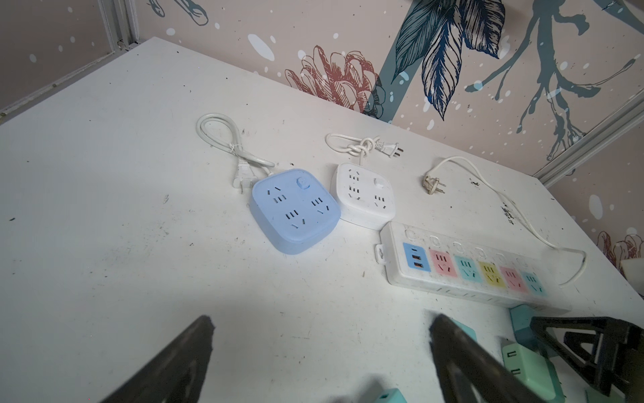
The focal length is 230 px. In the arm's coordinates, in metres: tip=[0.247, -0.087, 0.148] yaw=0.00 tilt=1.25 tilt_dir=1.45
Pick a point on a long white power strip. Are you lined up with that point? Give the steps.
Long white power strip: at (432, 262)
Going straight down, the gripper lands at: (261, 380)
Error right in the picture ≈ 0.196 m
Error up in the picture ≈ 0.118 m
Picture right, in the arm's axes = (cos(yaw), sin(yaw)) = (cos(0.00), sin(0.00)) = (1.000, 0.000)
Picture up, in the arm's axes = (-sin(yaw), cos(yaw)) = (0.000, 1.000)
Move = error right × picture right + error up × picture up = 0.196 × (1.000, 0.000) + 0.118 × (0.000, 1.000) = (0.196, 0.118) m
New position = tip + move = (0.247, -0.087) + (0.196, 0.118) = (0.443, 0.031) m
Distance to move = √(0.196² + 0.118²) = 0.229 m
Lined up (within 0.02 m)? 0.229 ≥ 0.02, so no
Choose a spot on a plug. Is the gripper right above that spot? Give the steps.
Plug: at (245, 179)
Going straight down, the gripper lands at: (261, 380)
Error right in the picture ≈ -0.057 m
Error up in the picture ≈ 0.194 m
Picture right, in the arm's axes = (cos(yaw), sin(yaw)) = (cos(0.00), sin(0.00)) = (1.000, 0.000)
Picture up, in the arm's axes = (-sin(yaw), cos(yaw)) = (0.000, 1.000)
Move = error right × picture right + error up × picture up = -0.057 × (1.000, 0.000) + 0.194 × (0.000, 1.000) = (-0.057, 0.194) m
New position = tip + move = (0.247, -0.087) + (-0.057, 0.194) = (0.190, 0.107) m
Distance to move = √((-0.057)² + 0.194²) = 0.202 m
Lined up (within 0.02 m)? 0.202 ≥ 0.02, so no
